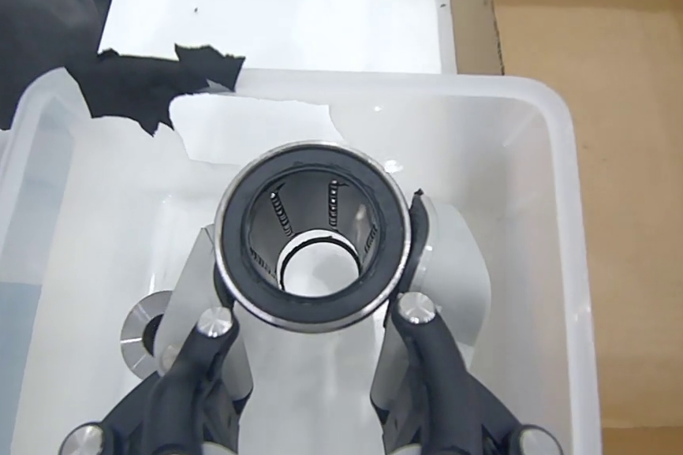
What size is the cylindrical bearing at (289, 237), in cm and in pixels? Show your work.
True size ≈ 5.3 cm
Edge pixels: (215, 237), (412, 237)
Size in pixels = 412 - 215 = 197 px
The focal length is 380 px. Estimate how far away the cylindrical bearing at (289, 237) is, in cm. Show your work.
Depth = focal length × true size / size in pixels = 380 × 5.3 / 197 = 10.2 cm
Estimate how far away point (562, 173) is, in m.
0.12
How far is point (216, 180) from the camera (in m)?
0.21
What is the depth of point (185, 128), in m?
0.16
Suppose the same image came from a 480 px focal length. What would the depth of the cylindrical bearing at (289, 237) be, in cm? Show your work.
Depth = focal length × true size / size in pixels = 480 × 5.3 / 197 = 12.9 cm
